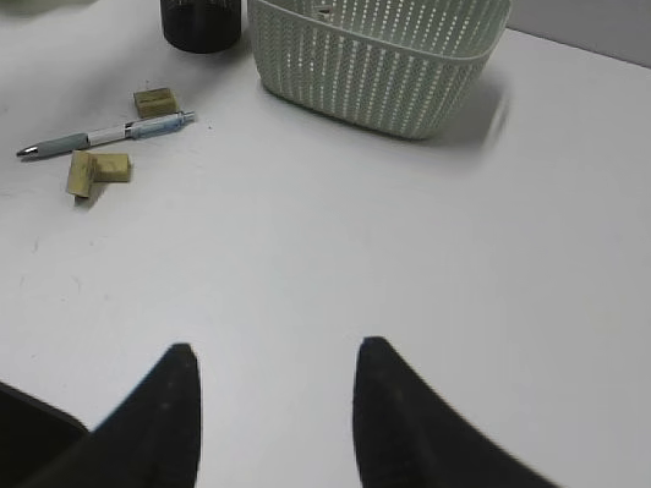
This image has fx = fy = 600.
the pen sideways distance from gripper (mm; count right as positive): -107
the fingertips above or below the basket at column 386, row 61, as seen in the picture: below
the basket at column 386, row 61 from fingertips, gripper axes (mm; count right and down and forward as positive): [87, -23, 377]
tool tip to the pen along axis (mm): 398
